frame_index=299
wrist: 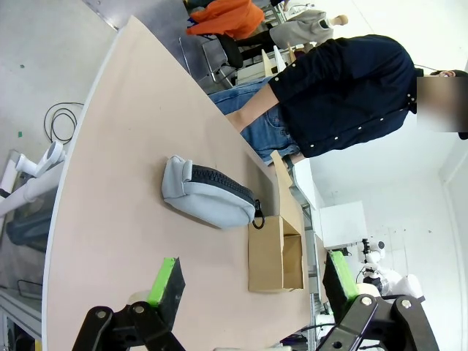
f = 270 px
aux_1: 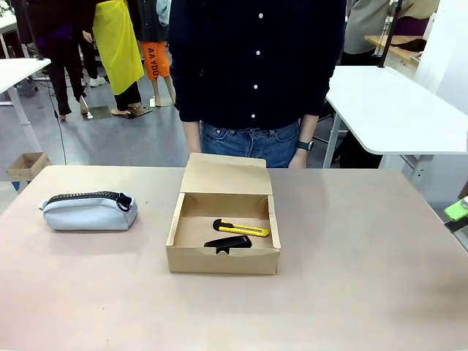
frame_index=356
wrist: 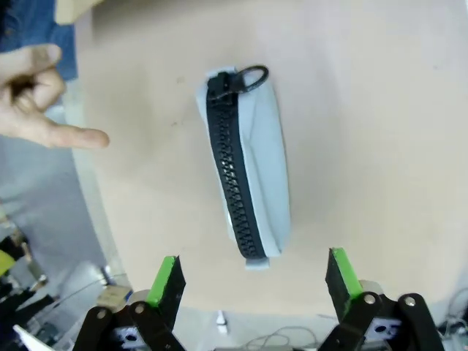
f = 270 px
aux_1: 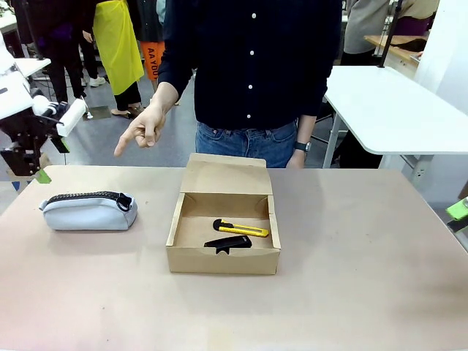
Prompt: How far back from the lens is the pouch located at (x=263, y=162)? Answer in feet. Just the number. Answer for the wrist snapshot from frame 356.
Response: 0.9

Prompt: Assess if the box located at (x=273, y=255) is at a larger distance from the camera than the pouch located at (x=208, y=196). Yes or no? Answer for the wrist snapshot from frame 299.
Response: yes

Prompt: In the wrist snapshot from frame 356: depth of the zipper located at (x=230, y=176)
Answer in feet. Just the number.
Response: 0.8

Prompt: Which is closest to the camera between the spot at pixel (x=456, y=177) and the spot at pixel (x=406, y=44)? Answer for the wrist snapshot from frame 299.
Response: spot at pixel (x=406, y=44)

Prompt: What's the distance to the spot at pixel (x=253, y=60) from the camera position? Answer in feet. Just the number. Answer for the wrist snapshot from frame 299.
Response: 9.1

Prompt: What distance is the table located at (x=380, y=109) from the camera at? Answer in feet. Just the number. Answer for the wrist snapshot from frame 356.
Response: 0.9

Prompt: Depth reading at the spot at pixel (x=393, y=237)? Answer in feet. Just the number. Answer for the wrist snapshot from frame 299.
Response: 9.8

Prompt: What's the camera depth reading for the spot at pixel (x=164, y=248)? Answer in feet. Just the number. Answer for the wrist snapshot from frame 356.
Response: 1.4

